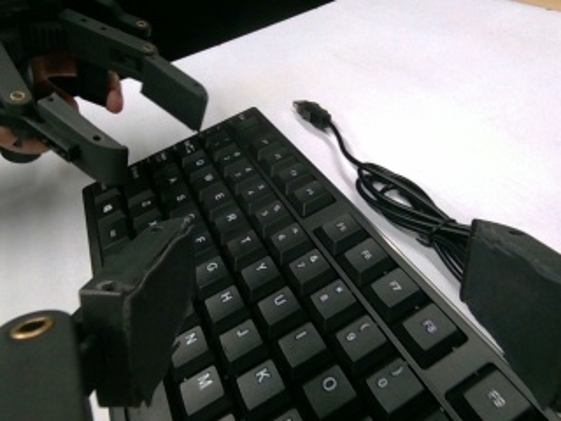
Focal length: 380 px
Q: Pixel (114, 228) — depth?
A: It's roughly 8.3 inches from the lens.
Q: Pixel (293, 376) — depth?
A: It's roughly 5.2 inches from the lens.
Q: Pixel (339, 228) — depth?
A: It's roughly 6.7 inches from the lens.
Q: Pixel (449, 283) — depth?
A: It's roughly 6.4 inches from the lens.
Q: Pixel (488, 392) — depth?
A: It's roughly 4.4 inches from the lens.
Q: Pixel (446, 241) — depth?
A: It's roughly 6.5 inches from the lens.
